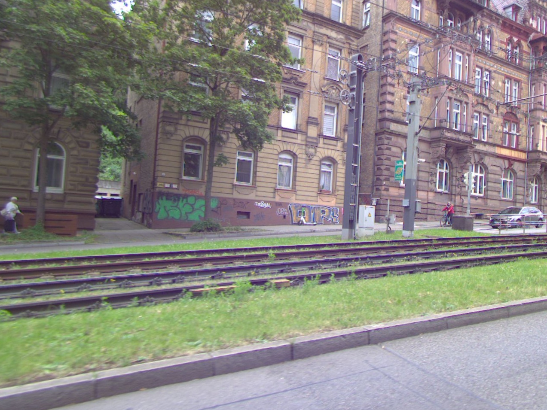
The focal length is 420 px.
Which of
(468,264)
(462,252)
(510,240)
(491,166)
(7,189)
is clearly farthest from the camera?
(491,166)

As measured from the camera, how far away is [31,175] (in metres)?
20.1

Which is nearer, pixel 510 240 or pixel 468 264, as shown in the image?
pixel 468 264

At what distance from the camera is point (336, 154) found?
2732cm

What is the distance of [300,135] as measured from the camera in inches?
1032

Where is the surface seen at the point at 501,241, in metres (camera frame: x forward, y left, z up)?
(14.45, -8.15, -1.28)

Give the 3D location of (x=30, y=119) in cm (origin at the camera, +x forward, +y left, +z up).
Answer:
(1622, 875, 298)

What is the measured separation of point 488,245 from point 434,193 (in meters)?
20.8

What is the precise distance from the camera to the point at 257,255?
10.4 metres

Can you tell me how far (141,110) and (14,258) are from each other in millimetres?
19199

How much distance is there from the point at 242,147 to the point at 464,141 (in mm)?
18907

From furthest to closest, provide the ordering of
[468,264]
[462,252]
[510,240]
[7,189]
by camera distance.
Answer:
[7,189], [510,240], [462,252], [468,264]

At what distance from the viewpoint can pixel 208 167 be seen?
20149 mm

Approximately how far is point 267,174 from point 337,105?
22.5ft

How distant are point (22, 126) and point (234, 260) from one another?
1481 cm

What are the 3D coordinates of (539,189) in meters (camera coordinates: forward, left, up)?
(38.20, -25.40, 1.37)

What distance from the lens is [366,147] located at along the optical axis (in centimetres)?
3070

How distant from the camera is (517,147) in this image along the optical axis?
119 feet

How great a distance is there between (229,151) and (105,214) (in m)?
12.2

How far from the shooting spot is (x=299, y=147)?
85.7 feet

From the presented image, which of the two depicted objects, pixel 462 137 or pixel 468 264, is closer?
pixel 468 264

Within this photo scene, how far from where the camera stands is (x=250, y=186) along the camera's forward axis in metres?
24.6

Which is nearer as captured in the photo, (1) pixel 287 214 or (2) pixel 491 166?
(1) pixel 287 214
